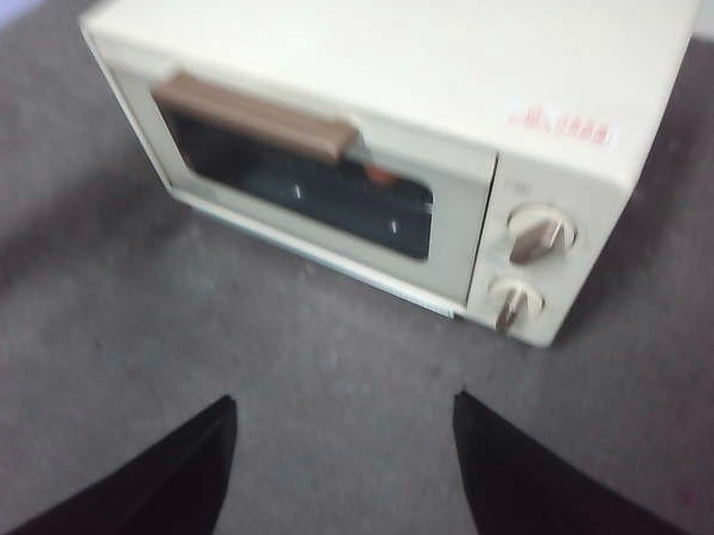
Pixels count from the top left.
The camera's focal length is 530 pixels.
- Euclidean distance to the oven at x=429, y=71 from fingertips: 238 mm
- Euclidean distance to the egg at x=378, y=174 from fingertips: 244 mm
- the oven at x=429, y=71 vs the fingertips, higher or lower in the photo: higher
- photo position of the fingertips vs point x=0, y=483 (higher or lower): higher
